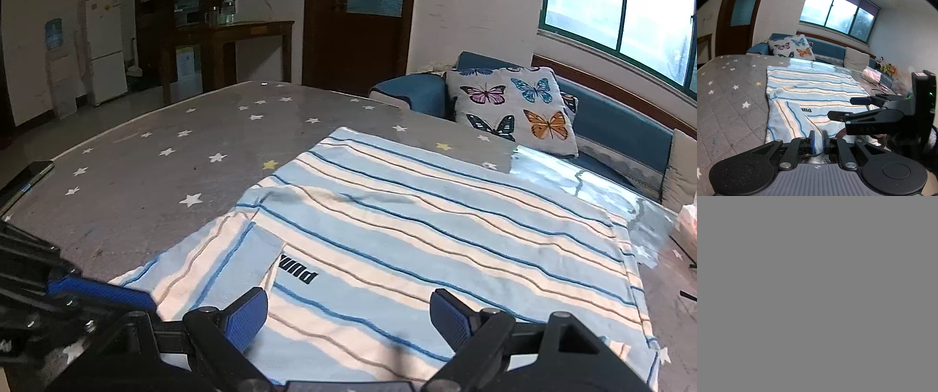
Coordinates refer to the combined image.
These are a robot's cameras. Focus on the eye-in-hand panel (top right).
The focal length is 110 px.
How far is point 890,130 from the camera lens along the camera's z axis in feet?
0.42

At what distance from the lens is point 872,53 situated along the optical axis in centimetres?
263.6

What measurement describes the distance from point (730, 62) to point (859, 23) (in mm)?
3244

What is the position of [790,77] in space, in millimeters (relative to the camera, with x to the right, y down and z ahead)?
(-105, -110, 402)

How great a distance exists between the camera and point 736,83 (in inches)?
11.36

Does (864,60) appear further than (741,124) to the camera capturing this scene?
Yes

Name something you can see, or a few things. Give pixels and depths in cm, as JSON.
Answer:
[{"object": "striped shirt", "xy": [811, 96], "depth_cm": 34.1}]

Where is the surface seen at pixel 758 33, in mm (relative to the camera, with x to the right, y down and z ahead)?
(-1051, -1284, 1456)

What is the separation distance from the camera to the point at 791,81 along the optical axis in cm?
37.6

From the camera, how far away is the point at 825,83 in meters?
0.44

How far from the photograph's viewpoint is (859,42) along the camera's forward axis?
2591mm

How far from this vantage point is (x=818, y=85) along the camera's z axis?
403 mm

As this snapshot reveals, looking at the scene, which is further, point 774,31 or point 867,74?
point 774,31

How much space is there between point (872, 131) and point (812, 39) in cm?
197.5

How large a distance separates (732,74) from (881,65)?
9.125ft

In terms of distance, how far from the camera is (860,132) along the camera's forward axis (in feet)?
0.48

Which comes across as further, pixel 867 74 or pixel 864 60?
pixel 864 60

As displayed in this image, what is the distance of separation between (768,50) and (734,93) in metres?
1.44
